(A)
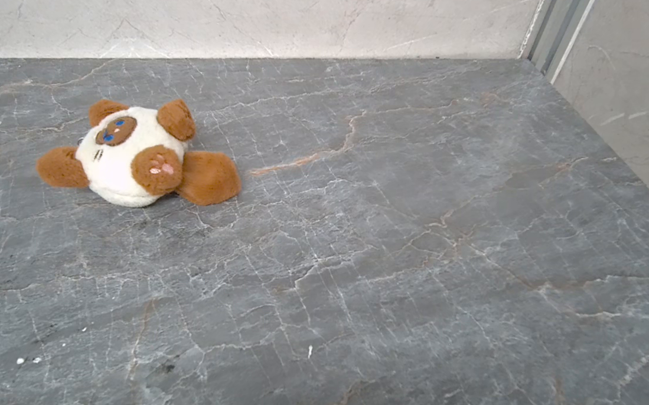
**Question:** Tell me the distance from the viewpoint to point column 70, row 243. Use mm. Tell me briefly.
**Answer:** Maybe 230 millimeters.

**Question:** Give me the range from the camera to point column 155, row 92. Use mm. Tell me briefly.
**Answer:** It's roughly 349 millimeters from the lens.

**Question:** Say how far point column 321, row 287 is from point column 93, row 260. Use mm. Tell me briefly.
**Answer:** I'd say 130 millimeters.

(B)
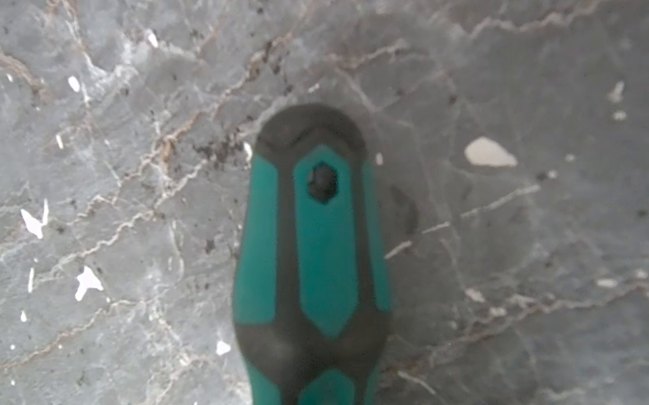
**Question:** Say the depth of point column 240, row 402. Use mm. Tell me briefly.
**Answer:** Approximately 103 millimeters.

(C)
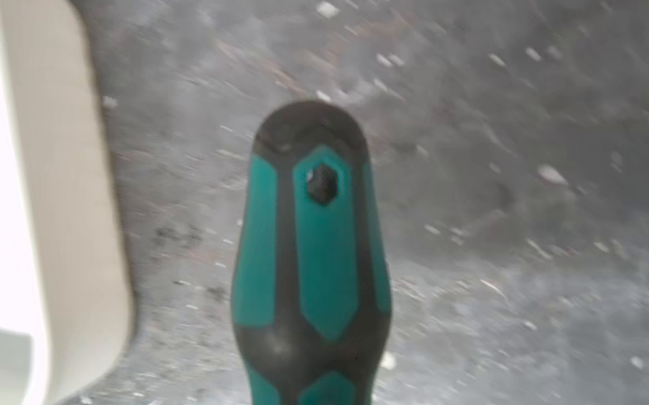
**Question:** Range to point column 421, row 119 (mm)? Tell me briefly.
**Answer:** Point column 421, row 119 sits about 183 millimeters away.

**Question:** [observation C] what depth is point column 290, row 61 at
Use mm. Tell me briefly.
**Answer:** Looks like 204 millimeters.

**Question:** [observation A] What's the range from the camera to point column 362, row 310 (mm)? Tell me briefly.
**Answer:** Estimated at 210 millimeters.

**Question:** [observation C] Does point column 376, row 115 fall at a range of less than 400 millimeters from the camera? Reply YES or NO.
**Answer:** YES

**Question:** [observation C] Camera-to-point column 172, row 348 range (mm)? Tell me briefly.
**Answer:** Somewhere near 221 millimeters.

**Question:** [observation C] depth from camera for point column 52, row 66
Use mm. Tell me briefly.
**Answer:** Somewhere near 208 millimeters.

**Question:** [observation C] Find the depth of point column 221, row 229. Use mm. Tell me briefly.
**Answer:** About 213 millimeters.

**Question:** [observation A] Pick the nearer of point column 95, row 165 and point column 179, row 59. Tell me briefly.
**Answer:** Closer: point column 95, row 165

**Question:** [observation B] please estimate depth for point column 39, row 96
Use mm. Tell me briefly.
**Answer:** It's roughly 112 millimeters from the lens.

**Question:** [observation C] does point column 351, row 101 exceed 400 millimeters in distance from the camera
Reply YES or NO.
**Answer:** NO

